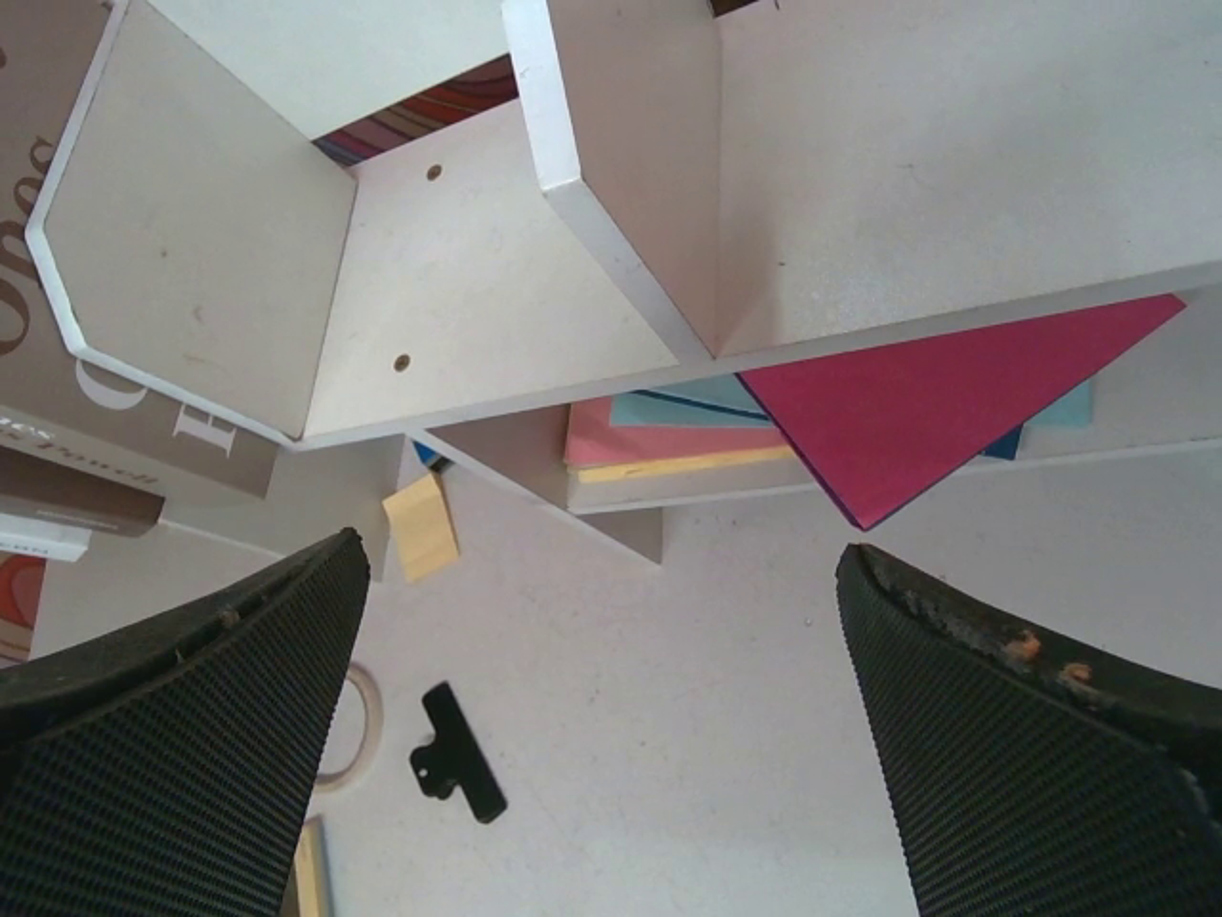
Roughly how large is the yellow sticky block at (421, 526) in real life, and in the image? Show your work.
Physical size ≈ 7.6 cm
Opposite edges: (409, 486), (435, 573)
Size in pixels = √((435 - 409)² + (573 - 486)²) = 91 px
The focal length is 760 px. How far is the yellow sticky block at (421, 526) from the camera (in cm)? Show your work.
Distance = focal length × physical size / size in pixels = 760 × 7.6 / 91 = 63.5 cm
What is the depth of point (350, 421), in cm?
30.8
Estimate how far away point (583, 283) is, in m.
0.273
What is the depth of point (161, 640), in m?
0.091
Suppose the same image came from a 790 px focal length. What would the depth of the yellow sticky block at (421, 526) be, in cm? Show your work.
Distance = focal length × physical size / size in pixels = 790 × 7.6 / 91 = 66.0 cm
